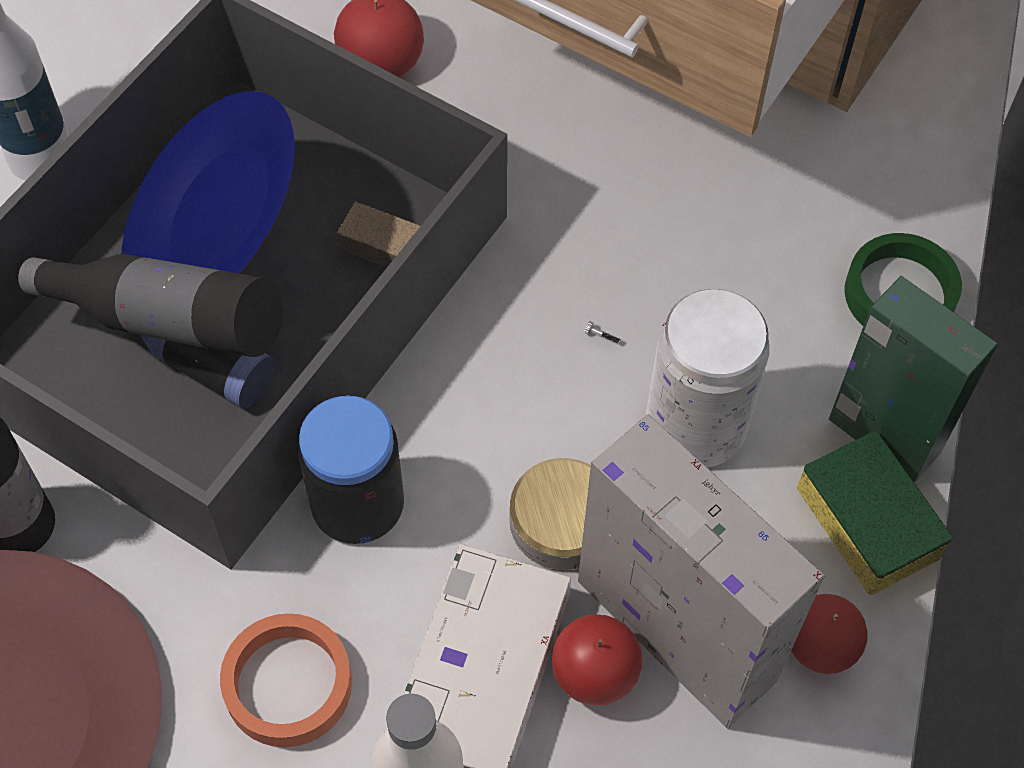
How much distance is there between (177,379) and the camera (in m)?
1.381

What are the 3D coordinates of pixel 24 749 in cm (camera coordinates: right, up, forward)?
(-36.1, -27.1, 122.7)

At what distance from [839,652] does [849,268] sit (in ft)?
1.193

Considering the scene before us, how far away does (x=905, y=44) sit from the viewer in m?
1.566

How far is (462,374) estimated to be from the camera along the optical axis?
1.389 meters

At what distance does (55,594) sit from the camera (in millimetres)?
1277

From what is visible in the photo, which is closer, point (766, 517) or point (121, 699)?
point (121, 699)

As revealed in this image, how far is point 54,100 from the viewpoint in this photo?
1.432 m

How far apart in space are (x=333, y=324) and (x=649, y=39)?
0.362m

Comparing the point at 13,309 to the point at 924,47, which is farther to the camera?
the point at 924,47

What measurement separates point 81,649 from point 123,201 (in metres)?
0.417

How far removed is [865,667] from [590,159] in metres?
0.519

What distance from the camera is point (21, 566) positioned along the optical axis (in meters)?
1.285

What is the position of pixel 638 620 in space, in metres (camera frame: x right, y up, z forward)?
(0.095, -0.178, 1.243)

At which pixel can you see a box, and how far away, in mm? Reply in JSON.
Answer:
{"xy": [911, 375], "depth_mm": 1237}

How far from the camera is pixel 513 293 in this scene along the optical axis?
1428 millimetres

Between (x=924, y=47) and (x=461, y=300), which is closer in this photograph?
(x=461, y=300)

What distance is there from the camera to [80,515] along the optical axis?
52.10 inches
